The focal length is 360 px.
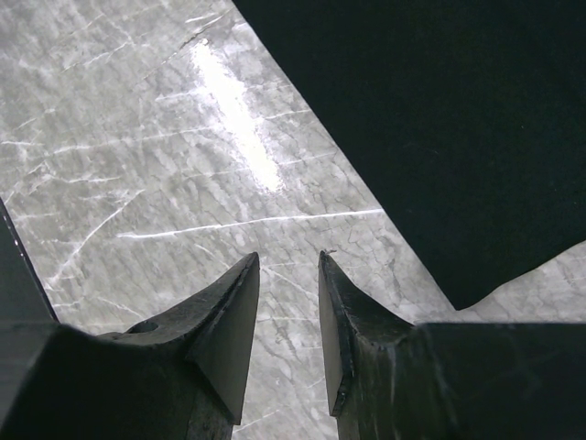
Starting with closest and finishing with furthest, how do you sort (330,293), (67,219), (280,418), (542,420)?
(542,420) < (330,293) < (280,418) < (67,219)

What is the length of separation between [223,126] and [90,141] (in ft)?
0.421

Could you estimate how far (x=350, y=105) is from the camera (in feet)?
0.789

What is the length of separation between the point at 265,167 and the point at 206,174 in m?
0.049

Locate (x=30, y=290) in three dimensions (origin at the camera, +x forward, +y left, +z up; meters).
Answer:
(0.339, 0.256, -0.069)

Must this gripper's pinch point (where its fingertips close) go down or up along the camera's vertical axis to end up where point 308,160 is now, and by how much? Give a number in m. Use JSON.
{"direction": "up", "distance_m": 0.059}

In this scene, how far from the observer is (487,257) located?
0.224 metres

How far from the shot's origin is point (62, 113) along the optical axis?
31.3cm

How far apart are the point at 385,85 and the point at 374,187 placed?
6.6 centimetres

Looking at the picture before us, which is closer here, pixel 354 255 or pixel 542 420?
pixel 542 420

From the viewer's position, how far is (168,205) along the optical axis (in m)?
0.290

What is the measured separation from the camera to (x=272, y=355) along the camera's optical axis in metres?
0.274

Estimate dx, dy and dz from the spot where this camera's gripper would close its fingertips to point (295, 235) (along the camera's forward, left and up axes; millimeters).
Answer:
(112, -2, 6)

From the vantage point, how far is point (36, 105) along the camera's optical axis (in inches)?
12.64

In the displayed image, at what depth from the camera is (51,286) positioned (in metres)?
0.333

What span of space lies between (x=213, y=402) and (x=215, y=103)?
0.234 meters

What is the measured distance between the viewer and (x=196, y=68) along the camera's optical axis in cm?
27.3

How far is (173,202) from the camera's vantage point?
288 mm

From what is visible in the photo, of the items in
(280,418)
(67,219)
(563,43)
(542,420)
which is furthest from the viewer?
(67,219)

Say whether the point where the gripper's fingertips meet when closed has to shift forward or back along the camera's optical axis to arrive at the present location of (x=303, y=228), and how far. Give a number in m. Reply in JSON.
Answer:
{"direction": "forward", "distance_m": 0.110}

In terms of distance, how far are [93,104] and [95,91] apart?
0.035ft

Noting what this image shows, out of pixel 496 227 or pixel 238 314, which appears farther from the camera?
pixel 496 227

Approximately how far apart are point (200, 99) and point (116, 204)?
11.6 cm

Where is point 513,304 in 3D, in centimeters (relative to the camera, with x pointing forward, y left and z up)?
(22.5, -13.4, -5.5)

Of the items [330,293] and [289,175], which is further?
[289,175]

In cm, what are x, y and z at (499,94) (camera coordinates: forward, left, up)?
(21.5, -12.0, 7.4)

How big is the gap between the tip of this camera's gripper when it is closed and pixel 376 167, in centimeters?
11.8
